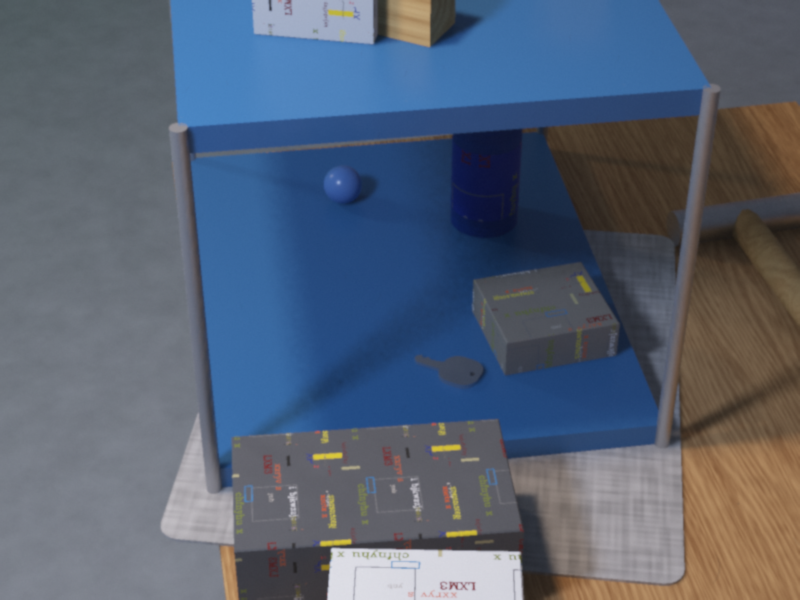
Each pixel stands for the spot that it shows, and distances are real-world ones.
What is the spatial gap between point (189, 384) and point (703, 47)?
141.7 centimetres

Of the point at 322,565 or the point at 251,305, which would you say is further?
the point at 251,305

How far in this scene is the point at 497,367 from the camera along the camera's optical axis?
3.418 feet

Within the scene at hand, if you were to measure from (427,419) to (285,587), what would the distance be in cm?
17.8

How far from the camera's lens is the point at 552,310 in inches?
41.11

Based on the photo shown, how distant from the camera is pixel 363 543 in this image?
33.50 inches

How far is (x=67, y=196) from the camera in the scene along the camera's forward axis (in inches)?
108.16

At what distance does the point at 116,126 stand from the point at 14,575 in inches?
44.57

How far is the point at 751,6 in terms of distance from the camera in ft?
10.926

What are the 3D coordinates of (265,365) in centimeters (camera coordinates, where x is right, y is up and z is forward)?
(-9.0, -4.4, 104.3)

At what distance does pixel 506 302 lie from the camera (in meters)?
1.051

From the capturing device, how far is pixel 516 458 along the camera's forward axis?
996 mm

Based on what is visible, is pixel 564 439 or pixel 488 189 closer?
pixel 564 439

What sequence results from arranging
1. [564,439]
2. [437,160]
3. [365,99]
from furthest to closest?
1. [437,160]
2. [564,439]
3. [365,99]

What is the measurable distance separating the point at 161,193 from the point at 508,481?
1951 millimetres

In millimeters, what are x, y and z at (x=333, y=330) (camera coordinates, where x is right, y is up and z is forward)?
(-46, -21, 1073)

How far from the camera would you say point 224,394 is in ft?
3.346
